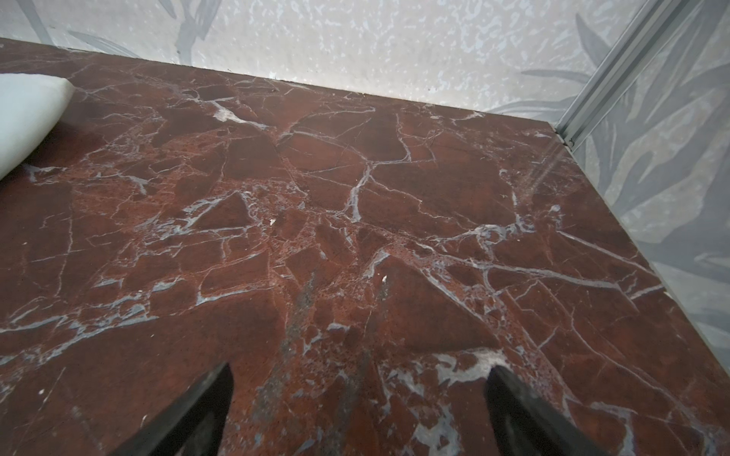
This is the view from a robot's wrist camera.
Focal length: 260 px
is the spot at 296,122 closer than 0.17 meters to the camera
no

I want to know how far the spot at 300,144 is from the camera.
0.281 meters

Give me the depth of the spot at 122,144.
0.251 meters

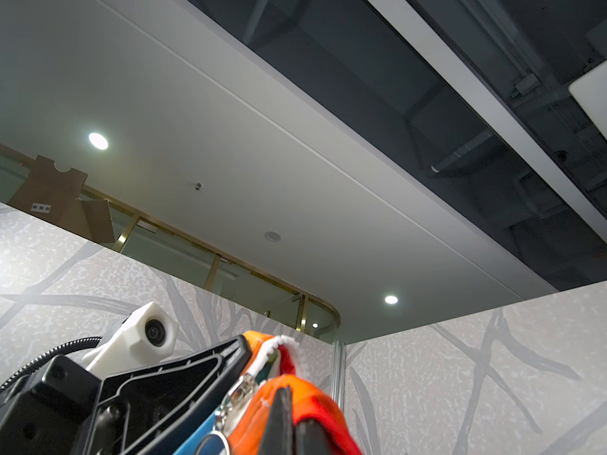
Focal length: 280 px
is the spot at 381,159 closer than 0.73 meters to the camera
no

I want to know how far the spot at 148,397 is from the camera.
0.140 meters

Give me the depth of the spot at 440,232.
2.102 meters

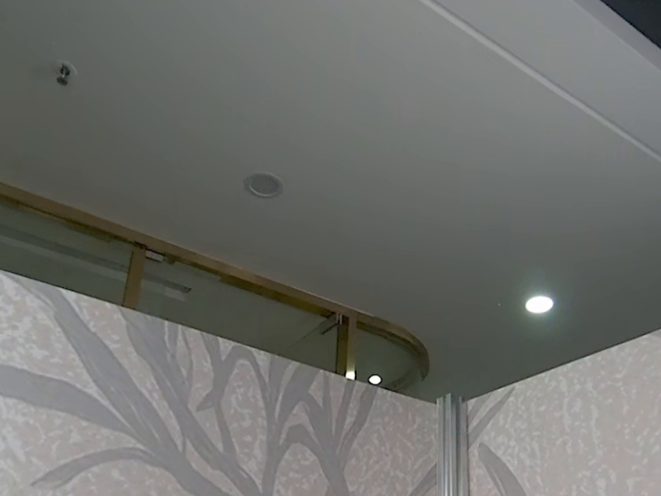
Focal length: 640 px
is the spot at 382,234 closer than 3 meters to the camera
yes

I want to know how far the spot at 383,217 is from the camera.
2.472 meters

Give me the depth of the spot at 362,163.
2.233 meters

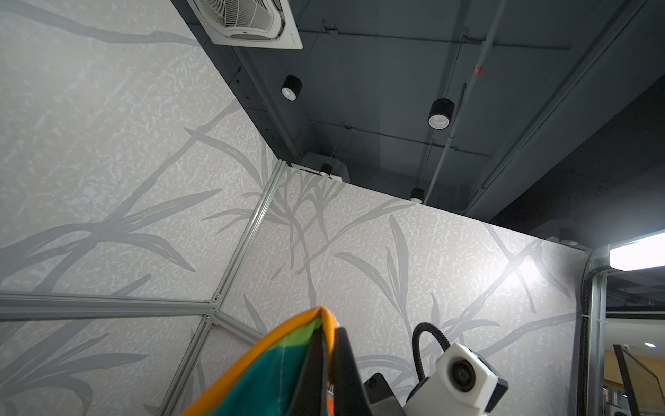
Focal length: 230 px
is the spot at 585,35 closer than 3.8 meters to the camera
yes

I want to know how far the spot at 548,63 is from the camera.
2.067 meters

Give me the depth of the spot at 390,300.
0.728 meters

